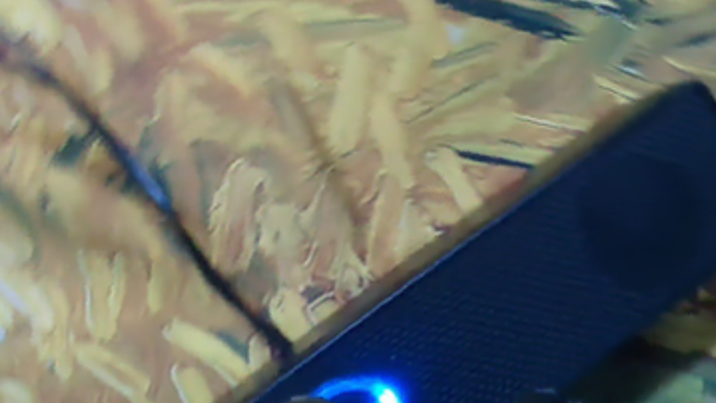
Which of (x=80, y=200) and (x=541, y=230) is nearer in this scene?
(x=541, y=230)

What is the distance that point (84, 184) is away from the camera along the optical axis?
324mm

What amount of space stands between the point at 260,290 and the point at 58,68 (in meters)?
0.105

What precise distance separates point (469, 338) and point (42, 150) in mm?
161

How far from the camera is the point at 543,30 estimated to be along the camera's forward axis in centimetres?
33.5

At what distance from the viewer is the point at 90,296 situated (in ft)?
1.074

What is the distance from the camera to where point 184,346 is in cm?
32.9

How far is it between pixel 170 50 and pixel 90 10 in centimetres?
3.0

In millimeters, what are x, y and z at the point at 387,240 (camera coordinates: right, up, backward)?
(11, -14, -333)

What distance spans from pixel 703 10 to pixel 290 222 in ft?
0.584

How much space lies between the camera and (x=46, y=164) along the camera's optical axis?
32.3cm

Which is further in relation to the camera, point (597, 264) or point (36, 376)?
point (36, 376)

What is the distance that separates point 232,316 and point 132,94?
0.086 metres

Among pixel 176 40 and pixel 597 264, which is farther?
pixel 176 40

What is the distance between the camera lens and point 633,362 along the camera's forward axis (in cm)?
33.7

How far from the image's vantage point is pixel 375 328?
0.913ft

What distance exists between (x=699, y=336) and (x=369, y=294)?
0.132 meters

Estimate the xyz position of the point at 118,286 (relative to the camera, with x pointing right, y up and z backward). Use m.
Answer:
(-0.083, -0.029, -0.328)

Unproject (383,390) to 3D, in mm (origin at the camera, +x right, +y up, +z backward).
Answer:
(8, -57, -278)

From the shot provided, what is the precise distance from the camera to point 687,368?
13.28 inches

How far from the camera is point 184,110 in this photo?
329 millimetres
